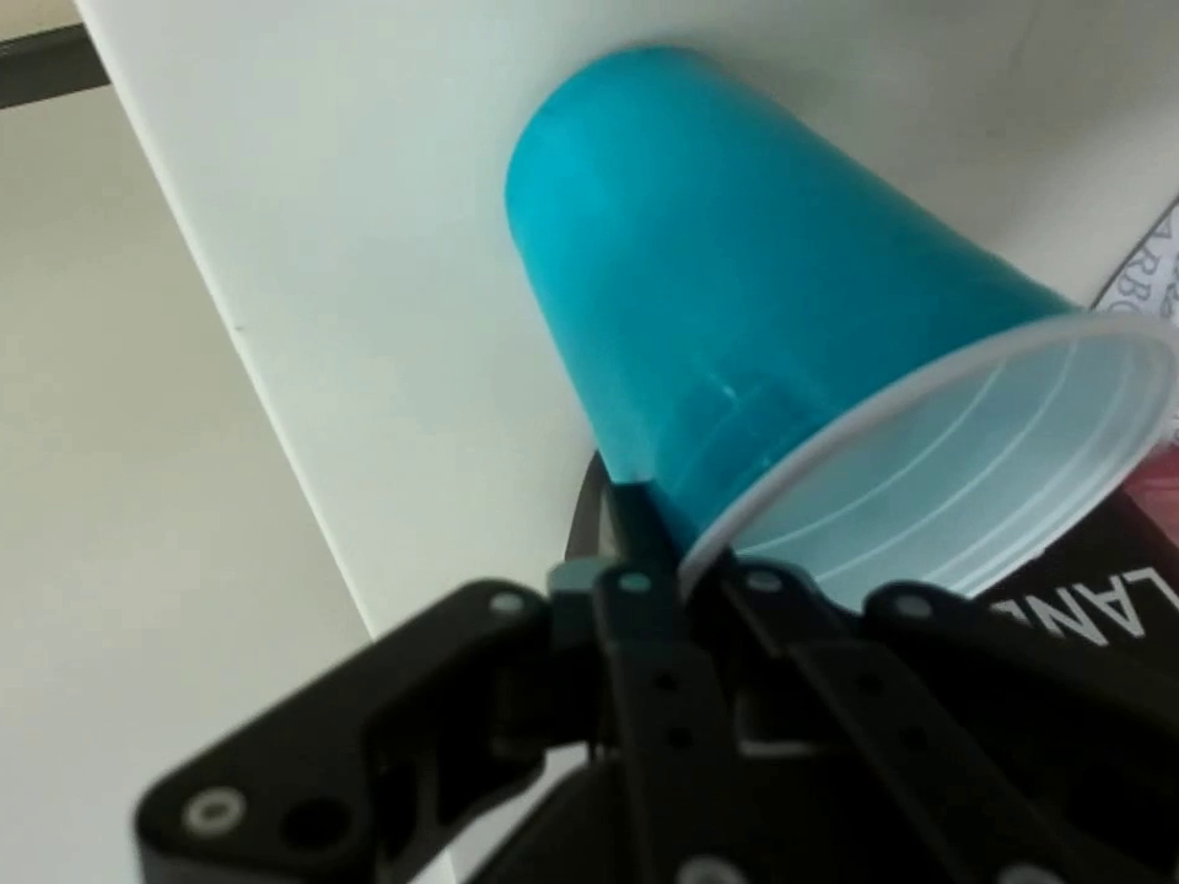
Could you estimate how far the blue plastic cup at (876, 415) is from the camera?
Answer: 12.1 centimetres.
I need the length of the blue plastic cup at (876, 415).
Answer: 13.4 centimetres.
